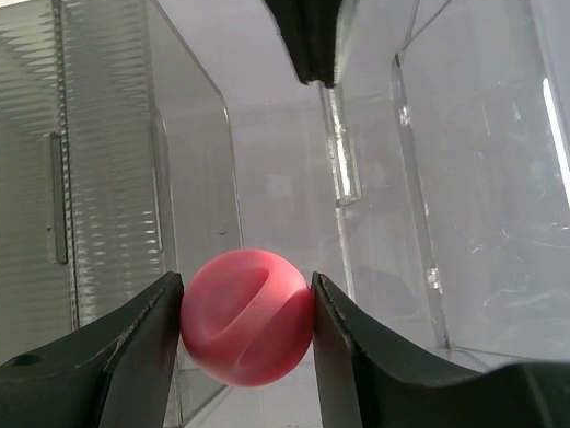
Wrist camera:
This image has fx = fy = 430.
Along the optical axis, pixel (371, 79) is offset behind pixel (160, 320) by 31 cm.
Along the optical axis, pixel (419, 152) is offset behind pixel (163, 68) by 13 cm.
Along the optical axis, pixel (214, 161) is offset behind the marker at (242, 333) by 29 cm.
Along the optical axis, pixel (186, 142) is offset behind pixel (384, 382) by 34 cm.
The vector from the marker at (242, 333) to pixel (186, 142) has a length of 31 cm.
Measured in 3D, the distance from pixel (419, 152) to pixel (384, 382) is 38 cm.
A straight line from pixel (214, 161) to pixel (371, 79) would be 17 cm long.
